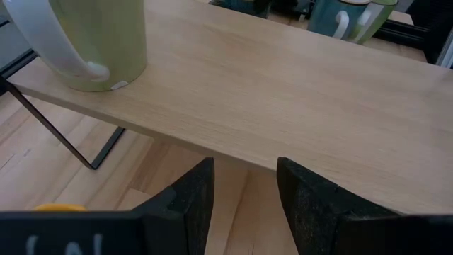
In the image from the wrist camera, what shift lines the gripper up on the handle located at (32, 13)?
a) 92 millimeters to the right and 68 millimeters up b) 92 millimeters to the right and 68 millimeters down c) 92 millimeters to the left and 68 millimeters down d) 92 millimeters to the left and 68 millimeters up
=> d) 92 millimeters to the left and 68 millimeters up
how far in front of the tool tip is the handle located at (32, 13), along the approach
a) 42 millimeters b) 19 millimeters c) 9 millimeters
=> c) 9 millimeters
